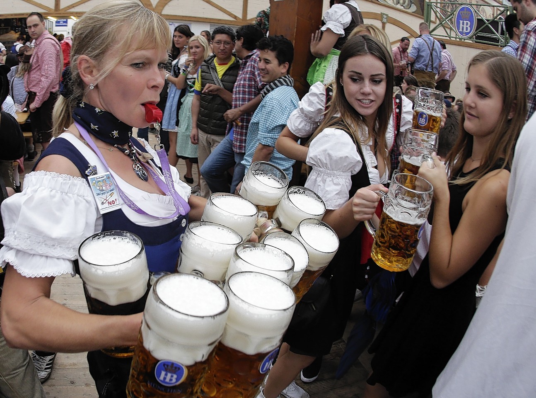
Grasp planning: width of the beer mug near [113, 277]?
(A) 16 centimetres
(B) 11 centimetres
B
What's the biggest dimension of the beer mug near [113, 277]?
(A) 10 centimetres
(B) 14 centimetres
(C) 7 centimetres
(D) 20 centimetres
D
depth from camera for the puffed sleeve near [333, 166]
(A) 271 centimetres
(B) 137 centimetres
B
Give me the longest visible dimension of the puffed sleeve near [333, 166].
(A) 21 centimetres
(B) 6 centimetres
(C) 11 centimetres
(D) 4 centimetres
A
